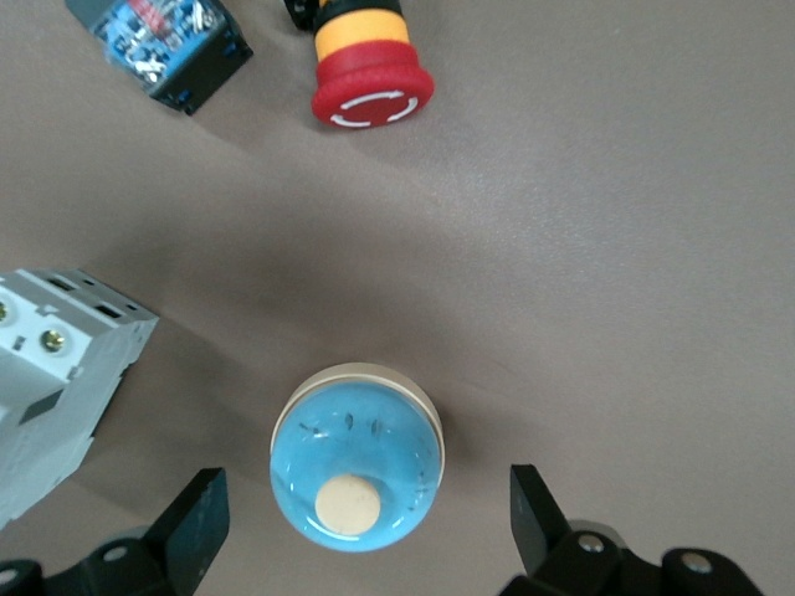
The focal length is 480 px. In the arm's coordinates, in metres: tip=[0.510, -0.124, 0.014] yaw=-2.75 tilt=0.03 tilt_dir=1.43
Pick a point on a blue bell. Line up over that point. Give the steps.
Blue bell: pixel (355, 456)
Going straight down, the gripper lands at: (368, 474)
Error right in the picture ≈ -0.003 m
Error up in the picture ≈ 0.014 m
Picture right, in the arm's axes = (cos(yaw), sin(yaw)) = (cos(-2.75), sin(-2.75)) = (-0.924, -0.382)
Picture up, in the arm's axes = (-sin(yaw), cos(yaw)) = (0.382, -0.924)
Move = error right × picture right + error up × picture up = -0.003 × (-0.924, -0.382) + 0.014 × (0.382, -0.924) = (0.008, -0.012) m
New position = tip + move = (0.510, -0.124) + (0.008, -0.012) = (0.518, -0.136) m
Length of the move = √(0.008² + (-0.012)²) = 0.014 m
Lined up before the move (within 0.02 m)? 0.014 < 0.02, so yes
